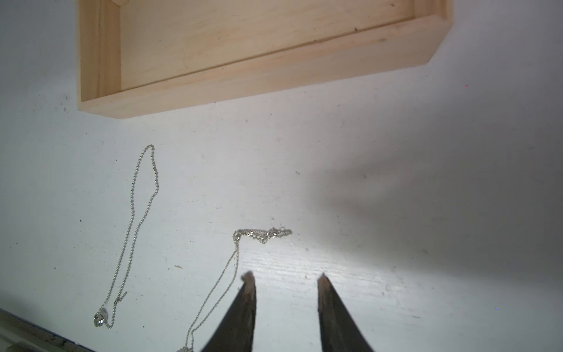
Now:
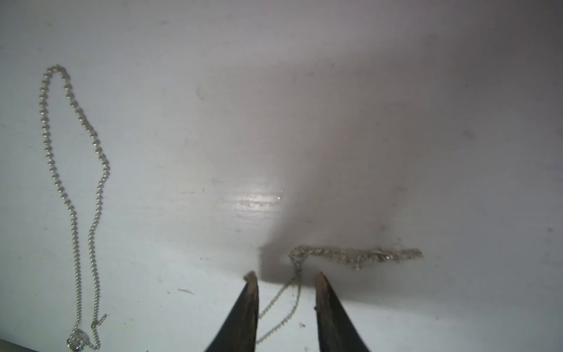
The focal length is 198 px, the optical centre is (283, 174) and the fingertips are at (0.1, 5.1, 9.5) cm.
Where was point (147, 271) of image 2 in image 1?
[160, 253]
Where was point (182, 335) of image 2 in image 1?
[169, 306]
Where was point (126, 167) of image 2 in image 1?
[166, 188]
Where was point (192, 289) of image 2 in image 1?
[182, 264]
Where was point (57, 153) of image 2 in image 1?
[137, 182]
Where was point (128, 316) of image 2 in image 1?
[140, 291]
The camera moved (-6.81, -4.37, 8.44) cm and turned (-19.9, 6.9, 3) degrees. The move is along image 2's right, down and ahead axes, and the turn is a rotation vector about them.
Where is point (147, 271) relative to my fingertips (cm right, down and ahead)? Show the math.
Same point in image 1: (160, 253)
Lens distortion: small
Without the rotation = (160, 253) rotated by (19.9, -6.9, -3) degrees = (139, 190)
Shift in y = 190 - 271 = -81 px
Pixels from centre = 190 - 174 = 16 px
Depth = (focal length * move down - pixels from centre * move ahead) / shift = (198 * (-4.37) - 16 * 8.44) / (-81) = (-865.26 - 135.04) / (-81) = -1000.3 / (-81) = 12.3 cm
Right of the camera: about -8.5 cm
Down from the camera: about 5.6 cm
Offset = (right, down, depth) - fingertips = (-8.5, 5.6, 12.3) - (0.1, 5.1, 9.5) = (-8.6, 0.5, 2.8) cm
If I closed now, would that point be between the fingertips? no
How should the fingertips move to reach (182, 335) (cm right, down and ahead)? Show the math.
Same point in image 1: (169, 306)
Lens distortion: small
Without the rotation = (169, 306) rotated by (19.9, -6.9, -3) degrees = (161, 234)
Shift in y = 234 - 335 = -101 px
Pixels from centre = 234 - 174 = 60 px
Depth = (focal length * move down - pixels from centre * move ahead) / shift = (198 * (-4.37) - 60 * 8.44) / (-101) = (-865.26 - 506.4) / (-101) = -1371.66 / (-101) = 13.6 cm
Right of the camera: about -7.0 cm
Down from the camera: about 10.3 cm
Offset = (right, down, depth) - fingertips = (-7.0, 10.3, 13.6) - (0.1, 5.1, 9.5) = (-7.1, 5.2, 4.1) cm
If I closed now, would that point be between the fingertips? no
